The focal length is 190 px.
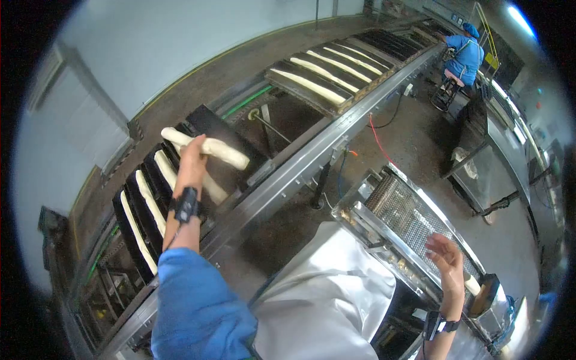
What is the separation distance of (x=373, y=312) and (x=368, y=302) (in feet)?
0.129

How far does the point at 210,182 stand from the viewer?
469 mm

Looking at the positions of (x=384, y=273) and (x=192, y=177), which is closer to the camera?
(x=192, y=177)

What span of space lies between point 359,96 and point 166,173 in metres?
0.719

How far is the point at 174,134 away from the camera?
477mm

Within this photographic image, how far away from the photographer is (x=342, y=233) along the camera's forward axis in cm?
64.6

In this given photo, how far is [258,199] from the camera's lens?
509 millimetres

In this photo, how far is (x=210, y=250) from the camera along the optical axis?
458mm

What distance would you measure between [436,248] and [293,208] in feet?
3.506

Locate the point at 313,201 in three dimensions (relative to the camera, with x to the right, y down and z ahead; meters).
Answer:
(0.132, 0.101, 1.293)

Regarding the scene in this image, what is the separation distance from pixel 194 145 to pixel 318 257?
0.465m

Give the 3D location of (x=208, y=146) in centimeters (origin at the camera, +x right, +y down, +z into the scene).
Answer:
(-23.4, -11.1, 45.2)

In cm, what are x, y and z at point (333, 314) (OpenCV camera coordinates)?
(6.8, 22.1, 26.1)

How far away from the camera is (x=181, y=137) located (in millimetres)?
468

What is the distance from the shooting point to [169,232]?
0.939ft

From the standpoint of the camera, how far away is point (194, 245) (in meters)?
0.319

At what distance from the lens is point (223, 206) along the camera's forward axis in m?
0.451

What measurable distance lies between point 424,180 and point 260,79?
1.607 m

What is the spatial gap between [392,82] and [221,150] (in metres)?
0.811
